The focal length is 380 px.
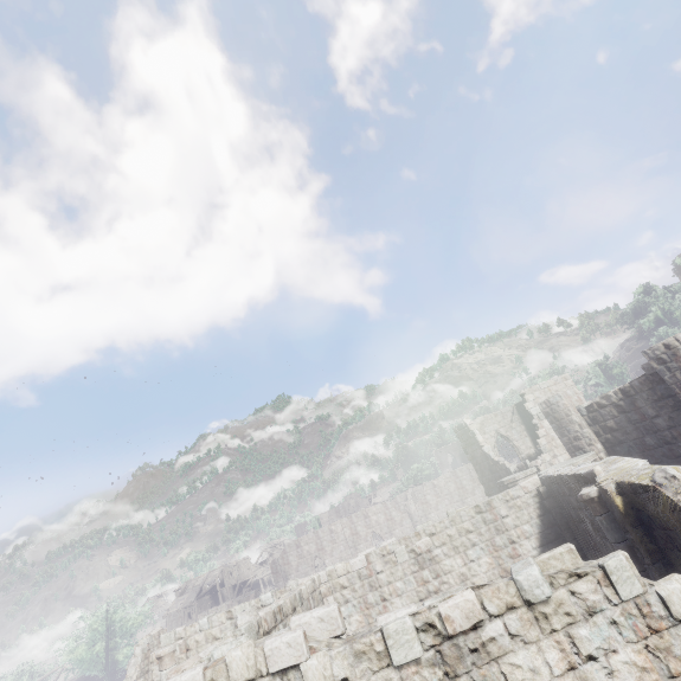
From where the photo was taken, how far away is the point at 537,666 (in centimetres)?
506

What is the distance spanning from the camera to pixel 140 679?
17.3 m

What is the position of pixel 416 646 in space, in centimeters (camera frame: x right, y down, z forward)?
(104, 417, 527)

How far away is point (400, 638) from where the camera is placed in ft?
17.5

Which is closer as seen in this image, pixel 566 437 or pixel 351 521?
pixel 566 437

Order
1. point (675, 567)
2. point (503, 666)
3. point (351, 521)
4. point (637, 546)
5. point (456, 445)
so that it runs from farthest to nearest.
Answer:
point (456, 445)
point (351, 521)
point (637, 546)
point (675, 567)
point (503, 666)

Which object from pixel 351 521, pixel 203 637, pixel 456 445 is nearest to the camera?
pixel 203 637

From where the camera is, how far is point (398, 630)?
211 inches

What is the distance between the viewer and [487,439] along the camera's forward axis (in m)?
27.3

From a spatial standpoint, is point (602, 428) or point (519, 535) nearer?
point (519, 535)

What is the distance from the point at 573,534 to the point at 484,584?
10296mm

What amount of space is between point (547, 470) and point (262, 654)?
13407 millimetres

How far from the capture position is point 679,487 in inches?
304

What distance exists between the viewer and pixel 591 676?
4920mm

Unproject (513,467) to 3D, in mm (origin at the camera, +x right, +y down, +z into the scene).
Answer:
(10508, 7695, 23012)

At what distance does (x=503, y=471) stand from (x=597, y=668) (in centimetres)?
2032

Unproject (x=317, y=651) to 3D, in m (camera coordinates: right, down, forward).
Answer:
(-0.31, 4.43, 5.52)

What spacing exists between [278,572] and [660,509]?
172ft

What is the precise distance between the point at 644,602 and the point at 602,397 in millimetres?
11817

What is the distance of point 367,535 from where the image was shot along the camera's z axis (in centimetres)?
4982

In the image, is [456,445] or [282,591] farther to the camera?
[456,445]

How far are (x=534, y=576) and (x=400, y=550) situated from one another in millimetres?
9848

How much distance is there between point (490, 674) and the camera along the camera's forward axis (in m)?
5.11
